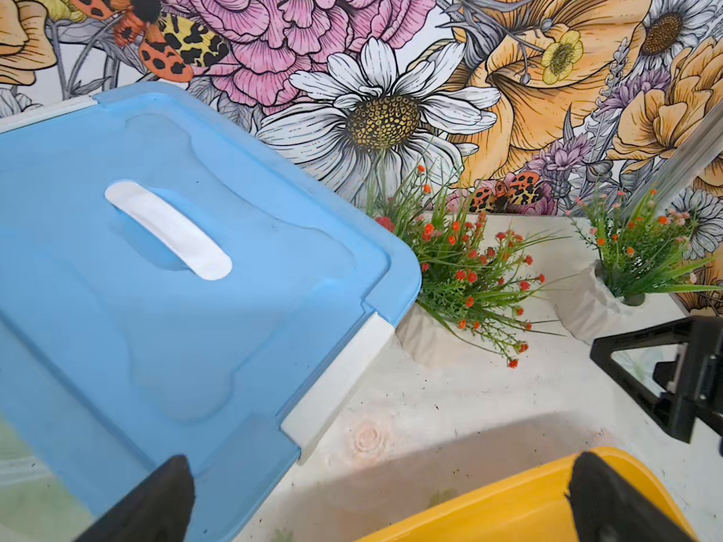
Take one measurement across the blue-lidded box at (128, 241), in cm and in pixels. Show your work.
Real size ≈ 26.5 cm
Edge pixels: (5, 418), (217, 114)
Size in pixels = √((217 − 5)² + (418 − 114)²) = 371 px
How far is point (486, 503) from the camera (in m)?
0.32
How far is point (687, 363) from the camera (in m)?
0.22
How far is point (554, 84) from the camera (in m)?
0.55
